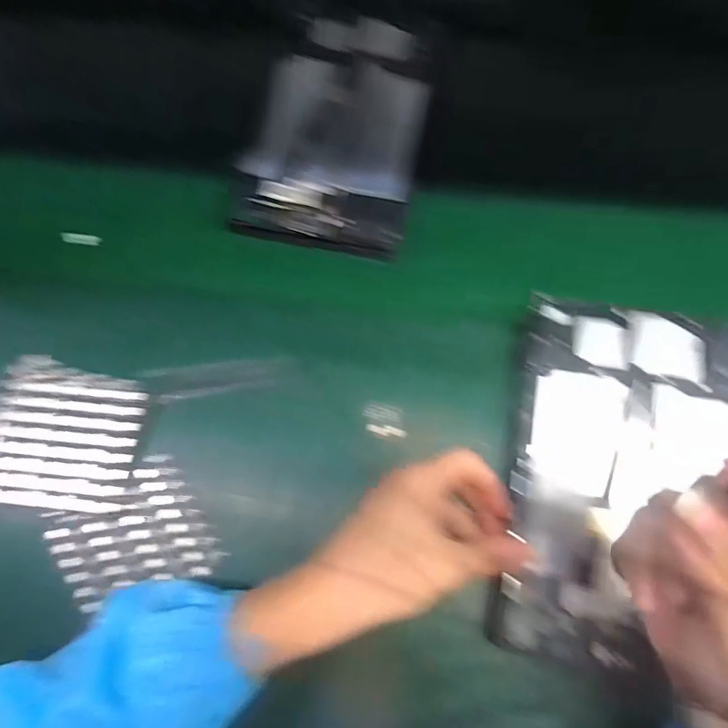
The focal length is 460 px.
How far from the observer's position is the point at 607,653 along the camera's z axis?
0.869 ft

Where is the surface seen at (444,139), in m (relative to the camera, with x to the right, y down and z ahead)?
(0.113, -0.306, 0.648)

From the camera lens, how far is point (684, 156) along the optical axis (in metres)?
0.544

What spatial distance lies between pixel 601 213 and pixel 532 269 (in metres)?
0.108

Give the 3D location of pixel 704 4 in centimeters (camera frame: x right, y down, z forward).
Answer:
(37.4, -39.1, 51.2)

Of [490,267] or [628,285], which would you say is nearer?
[628,285]

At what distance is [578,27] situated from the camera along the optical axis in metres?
0.582

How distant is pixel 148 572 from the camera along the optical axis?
332 mm

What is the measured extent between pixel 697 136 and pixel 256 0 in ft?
2.020

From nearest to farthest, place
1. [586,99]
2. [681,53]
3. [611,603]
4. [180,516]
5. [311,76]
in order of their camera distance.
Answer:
[611,603]
[180,516]
[311,76]
[681,53]
[586,99]

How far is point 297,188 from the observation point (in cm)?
39.7

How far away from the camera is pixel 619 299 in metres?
0.593

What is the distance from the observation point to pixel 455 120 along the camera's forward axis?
64.1cm

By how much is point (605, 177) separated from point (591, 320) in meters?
0.369

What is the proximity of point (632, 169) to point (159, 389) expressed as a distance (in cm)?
60.5

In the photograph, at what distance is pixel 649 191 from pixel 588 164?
0.084 meters

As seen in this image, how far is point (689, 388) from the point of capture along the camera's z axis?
31.4cm

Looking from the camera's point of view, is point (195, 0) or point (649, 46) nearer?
point (649, 46)

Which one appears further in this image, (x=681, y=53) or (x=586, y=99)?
(x=586, y=99)

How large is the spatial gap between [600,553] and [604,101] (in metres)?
0.562

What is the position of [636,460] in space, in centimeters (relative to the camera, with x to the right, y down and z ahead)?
(18.7, 6.7, 30.2)

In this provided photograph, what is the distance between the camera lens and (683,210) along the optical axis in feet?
1.785

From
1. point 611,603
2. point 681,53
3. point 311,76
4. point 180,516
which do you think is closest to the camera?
point 611,603
